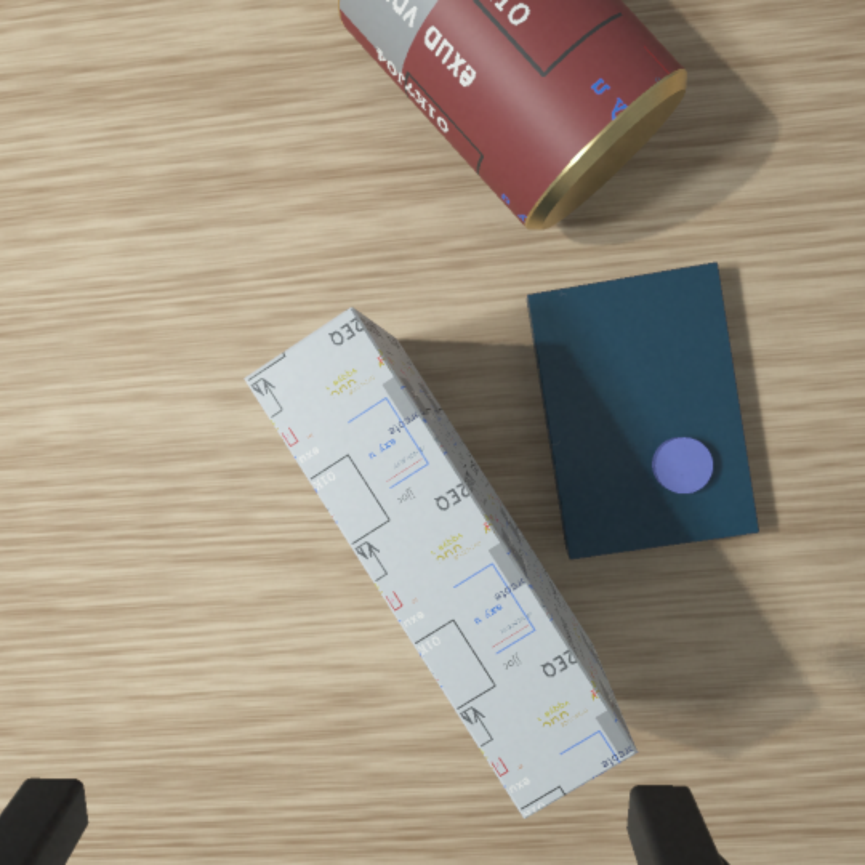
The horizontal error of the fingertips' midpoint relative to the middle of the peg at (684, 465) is 9.7cm.
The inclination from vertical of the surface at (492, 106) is 49 deg.
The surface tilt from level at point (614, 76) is 11 deg.
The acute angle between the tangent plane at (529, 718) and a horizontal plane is 0 deg.
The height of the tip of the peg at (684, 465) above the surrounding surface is 0.6cm.
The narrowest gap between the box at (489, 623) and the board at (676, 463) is 1.1cm.
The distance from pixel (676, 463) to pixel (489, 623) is 11.6cm.
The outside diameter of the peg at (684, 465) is 2.1cm.
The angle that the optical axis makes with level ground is 85 deg.
